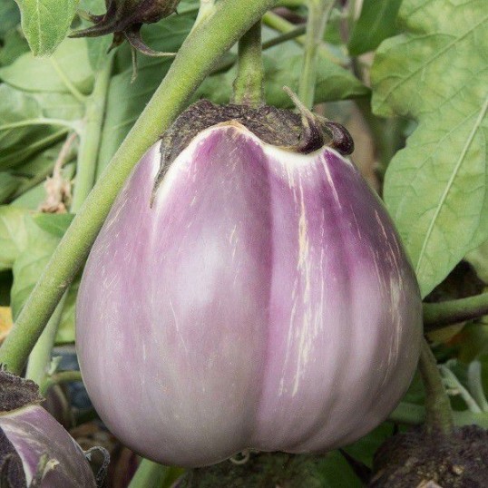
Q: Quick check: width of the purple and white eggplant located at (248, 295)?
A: about 11.7 centimeters
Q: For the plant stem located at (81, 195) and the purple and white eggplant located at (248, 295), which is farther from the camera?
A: the plant stem
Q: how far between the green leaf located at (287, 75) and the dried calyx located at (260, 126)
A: about 19.1 centimeters
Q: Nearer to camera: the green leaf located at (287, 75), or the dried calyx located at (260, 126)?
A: the dried calyx
